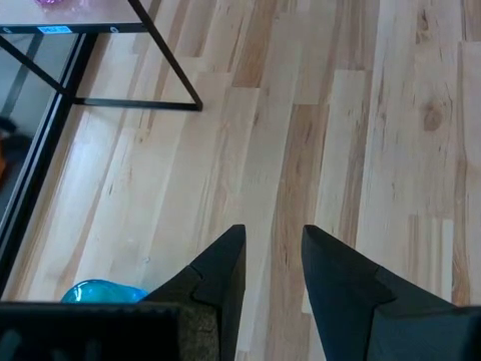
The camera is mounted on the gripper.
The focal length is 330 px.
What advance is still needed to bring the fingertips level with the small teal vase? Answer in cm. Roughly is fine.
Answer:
14 centimeters
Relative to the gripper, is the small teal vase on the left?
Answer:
Yes
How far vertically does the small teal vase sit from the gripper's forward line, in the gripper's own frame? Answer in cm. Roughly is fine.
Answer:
13 centimeters down
